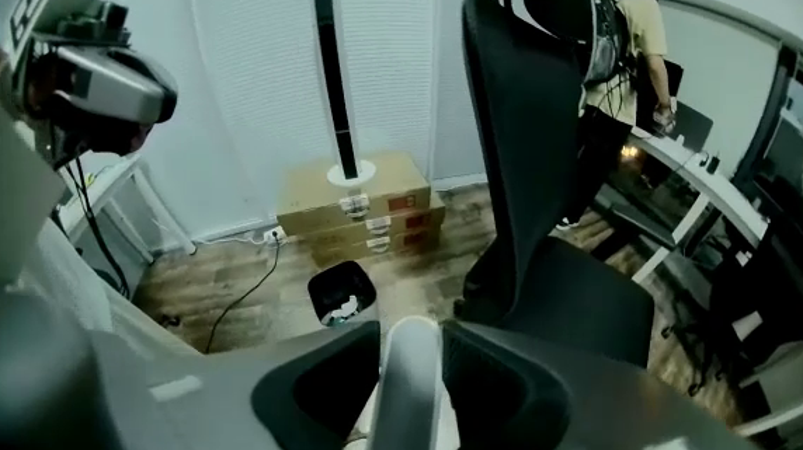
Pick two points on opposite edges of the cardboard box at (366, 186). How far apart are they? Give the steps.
Actual span ≈ 67.3 cm
Opposite edges: (279, 204), (421, 175)
Span in pixels = sqrt((421 - 279)^2 + (204 - 175)^2) = 145 px
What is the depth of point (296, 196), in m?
0.90
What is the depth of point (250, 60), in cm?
70.6
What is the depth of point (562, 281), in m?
0.52
